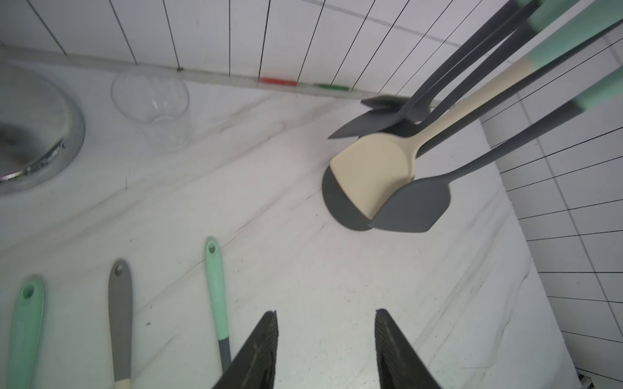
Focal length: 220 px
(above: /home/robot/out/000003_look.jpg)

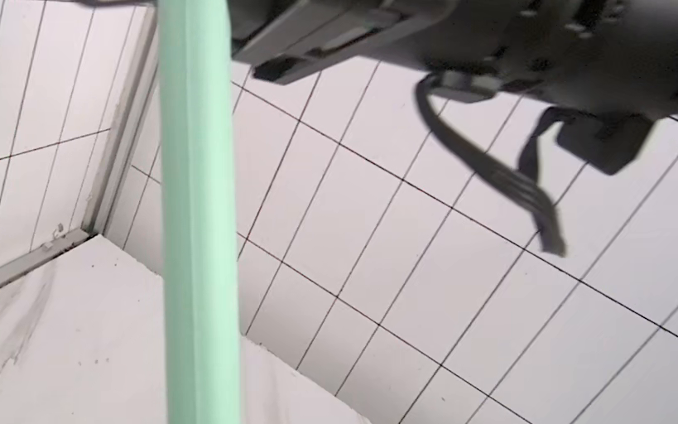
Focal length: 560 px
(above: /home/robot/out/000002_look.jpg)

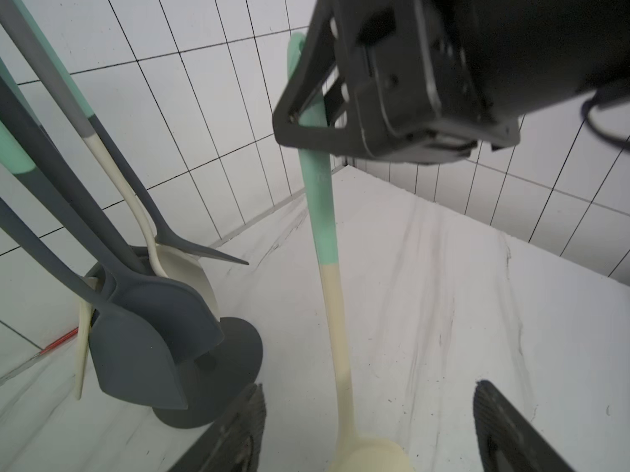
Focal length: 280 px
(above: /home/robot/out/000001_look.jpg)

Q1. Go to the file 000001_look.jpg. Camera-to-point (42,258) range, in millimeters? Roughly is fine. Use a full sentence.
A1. The scene depth at point (42,258) is 238 mm.

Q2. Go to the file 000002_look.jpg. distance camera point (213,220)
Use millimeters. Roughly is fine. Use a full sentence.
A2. The z-distance from the camera to point (213,220) is 71 mm.

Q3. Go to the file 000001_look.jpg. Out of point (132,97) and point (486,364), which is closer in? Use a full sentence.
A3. Between point (132,97) and point (486,364), the one more in the foreground is point (486,364).

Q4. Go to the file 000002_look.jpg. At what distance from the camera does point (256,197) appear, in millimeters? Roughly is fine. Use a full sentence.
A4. From the look of it, point (256,197) is 683 mm from the camera.

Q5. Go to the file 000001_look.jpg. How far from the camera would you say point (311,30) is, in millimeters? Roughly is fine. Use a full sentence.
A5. The camera sees point (311,30) at a depth of 106 mm.

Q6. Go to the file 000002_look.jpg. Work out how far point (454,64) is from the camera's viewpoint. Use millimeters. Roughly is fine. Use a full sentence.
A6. From the lens, point (454,64) is about 165 mm away.

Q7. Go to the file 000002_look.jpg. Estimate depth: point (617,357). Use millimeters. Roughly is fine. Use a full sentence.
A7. The camera is separated from point (617,357) by 648 mm.

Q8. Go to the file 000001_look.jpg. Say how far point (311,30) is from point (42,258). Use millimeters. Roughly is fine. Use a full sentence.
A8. The Euclidean distance from point (311,30) to point (42,258) measures 245 mm.

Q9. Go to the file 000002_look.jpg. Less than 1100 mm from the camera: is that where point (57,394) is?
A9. Yes.

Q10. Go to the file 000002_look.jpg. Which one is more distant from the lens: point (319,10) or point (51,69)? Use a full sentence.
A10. Ranking point (319,10) and point (51,69) by depth, the farther comes out as point (51,69).

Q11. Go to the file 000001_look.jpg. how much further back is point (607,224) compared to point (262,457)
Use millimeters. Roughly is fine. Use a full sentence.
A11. With point (262,457) set to zero depth, point (607,224) sits at 60 mm.

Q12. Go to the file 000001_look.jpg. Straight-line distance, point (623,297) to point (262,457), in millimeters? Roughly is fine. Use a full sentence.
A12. The distance separating point (623,297) and point (262,457) is roughly 535 mm.

